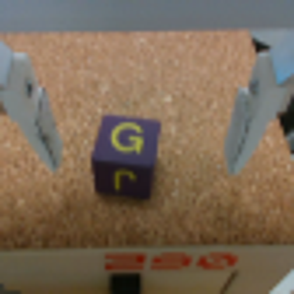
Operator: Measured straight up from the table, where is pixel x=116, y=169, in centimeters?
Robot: Relative to the table, the height of pixel x=116, y=169 is 3.2 cm.
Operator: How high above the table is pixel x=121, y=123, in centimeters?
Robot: Pixel x=121, y=123 is 3.9 cm above the table.
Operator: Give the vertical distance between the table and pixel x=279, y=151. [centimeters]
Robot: Measured up from the table, pixel x=279, y=151 is at 0.0 cm.
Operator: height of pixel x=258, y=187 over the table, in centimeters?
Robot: Relative to the table, the height of pixel x=258, y=187 is 0.0 cm.
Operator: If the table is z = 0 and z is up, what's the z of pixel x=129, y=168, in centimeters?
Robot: Measured up from the table, pixel x=129, y=168 is at 3.5 cm.
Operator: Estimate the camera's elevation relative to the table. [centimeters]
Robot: The lens's height over the table is 19.9 cm.
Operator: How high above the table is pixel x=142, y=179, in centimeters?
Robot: Measured up from the table, pixel x=142, y=179 is at 2.5 cm.
